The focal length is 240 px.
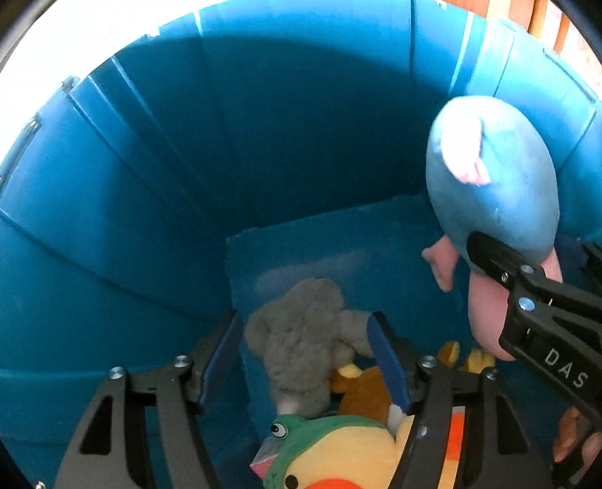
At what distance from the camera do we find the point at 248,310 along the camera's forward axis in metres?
0.267

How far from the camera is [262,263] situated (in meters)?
0.288

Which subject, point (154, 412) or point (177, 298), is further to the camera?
point (177, 298)

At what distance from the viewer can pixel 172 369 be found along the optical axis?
0.067 m

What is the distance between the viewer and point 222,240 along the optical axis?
0.964 feet

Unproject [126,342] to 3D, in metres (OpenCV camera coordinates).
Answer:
(-0.106, 0.058, 0.104)

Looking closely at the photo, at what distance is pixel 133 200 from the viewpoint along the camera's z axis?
14.1 centimetres

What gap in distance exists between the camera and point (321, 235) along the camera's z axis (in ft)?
0.975

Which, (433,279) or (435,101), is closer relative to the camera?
(435,101)

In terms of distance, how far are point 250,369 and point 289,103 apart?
0.919ft

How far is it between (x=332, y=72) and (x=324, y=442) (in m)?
0.264

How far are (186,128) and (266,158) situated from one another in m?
0.086

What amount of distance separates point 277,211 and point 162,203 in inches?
5.83

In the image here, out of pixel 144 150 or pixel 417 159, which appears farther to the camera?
pixel 417 159

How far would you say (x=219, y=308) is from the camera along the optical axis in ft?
0.799

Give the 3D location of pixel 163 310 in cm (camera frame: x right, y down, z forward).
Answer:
(-10.4, 4.9, 15.1)

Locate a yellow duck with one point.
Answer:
(342,459)

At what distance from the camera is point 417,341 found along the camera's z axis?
0.757 feet
